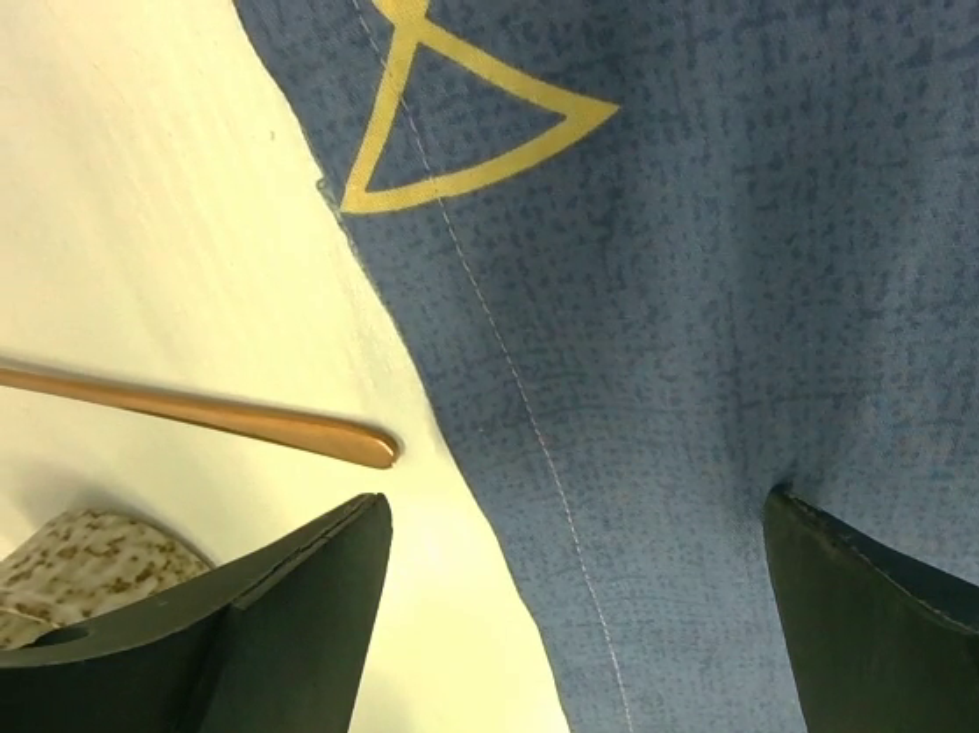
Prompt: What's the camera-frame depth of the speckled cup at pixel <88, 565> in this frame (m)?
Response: 0.19 m

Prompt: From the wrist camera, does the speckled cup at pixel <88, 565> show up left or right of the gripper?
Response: Left

